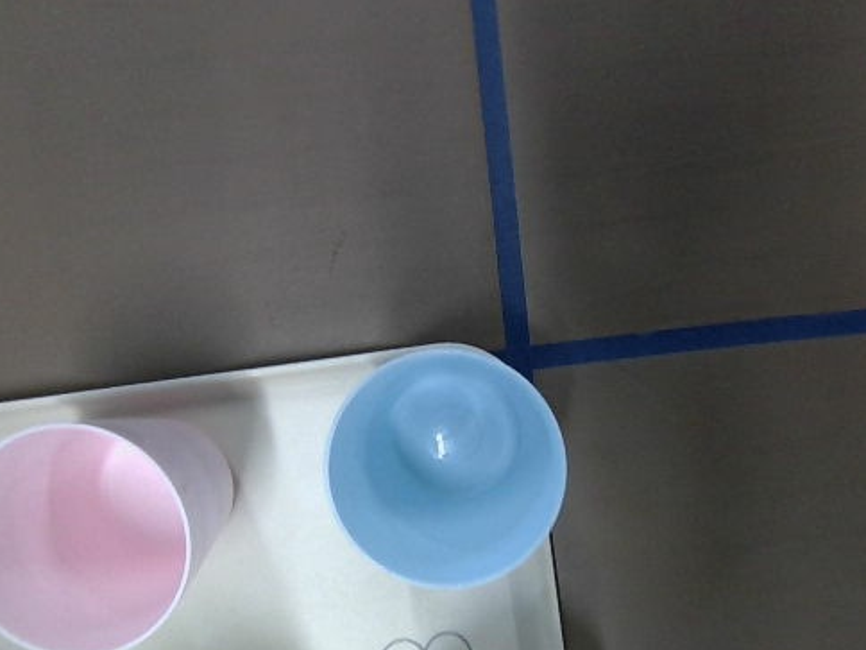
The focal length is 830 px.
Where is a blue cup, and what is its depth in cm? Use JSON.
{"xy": [444, 448], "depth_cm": 34.3}
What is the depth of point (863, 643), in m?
0.36
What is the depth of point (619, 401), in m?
0.34
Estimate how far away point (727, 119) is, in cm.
32.9
